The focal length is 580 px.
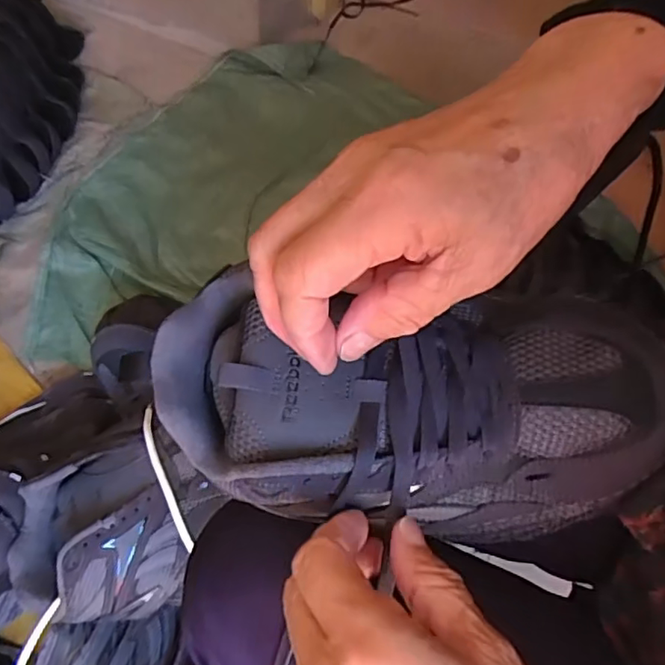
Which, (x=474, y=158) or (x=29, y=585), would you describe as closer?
(x=474, y=158)

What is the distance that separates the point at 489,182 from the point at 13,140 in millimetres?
884

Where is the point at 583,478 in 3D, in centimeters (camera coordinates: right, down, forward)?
(11.5, 6.7, 27.3)

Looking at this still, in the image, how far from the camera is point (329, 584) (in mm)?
206

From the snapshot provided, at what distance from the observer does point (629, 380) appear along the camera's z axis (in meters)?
0.255

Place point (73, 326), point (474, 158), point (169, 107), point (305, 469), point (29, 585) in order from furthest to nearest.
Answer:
1. point (169, 107)
2. point (73, 326)
3. point (29, 585)
4. point (305, 469)
5. point (474, 158)

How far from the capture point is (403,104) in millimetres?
1054

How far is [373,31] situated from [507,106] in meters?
1.080

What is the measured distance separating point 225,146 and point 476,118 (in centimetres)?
84.6

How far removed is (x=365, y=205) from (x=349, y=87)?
0.943m

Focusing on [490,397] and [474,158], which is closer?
[474,158]

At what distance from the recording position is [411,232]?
18.9 centimetres

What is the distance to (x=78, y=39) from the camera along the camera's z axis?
1.021 meters

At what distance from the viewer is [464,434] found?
0.257 m

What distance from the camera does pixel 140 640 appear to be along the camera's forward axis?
548mm

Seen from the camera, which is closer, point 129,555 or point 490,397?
point 490,397

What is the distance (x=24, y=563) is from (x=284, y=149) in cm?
71.7

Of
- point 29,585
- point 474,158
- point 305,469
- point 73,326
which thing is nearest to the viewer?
point 474,158

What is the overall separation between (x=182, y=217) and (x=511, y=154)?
779 millimetres

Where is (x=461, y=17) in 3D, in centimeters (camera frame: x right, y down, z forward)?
(26.0, -63.8, 118.9)

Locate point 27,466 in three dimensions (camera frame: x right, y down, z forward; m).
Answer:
(-0.306, 0.134, 0.569)

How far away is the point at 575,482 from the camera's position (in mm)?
274

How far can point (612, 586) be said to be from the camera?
0.313 meters
